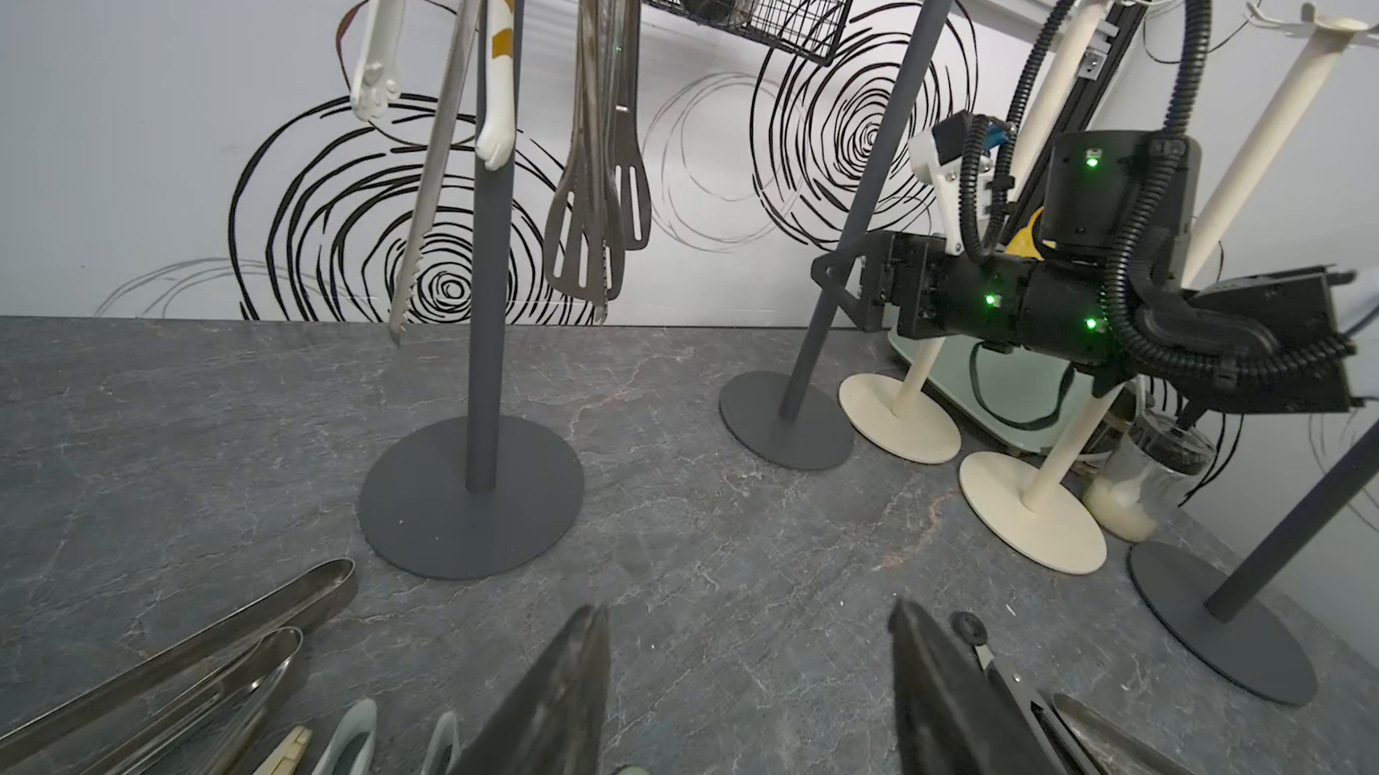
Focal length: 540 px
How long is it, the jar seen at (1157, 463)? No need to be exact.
0.12m
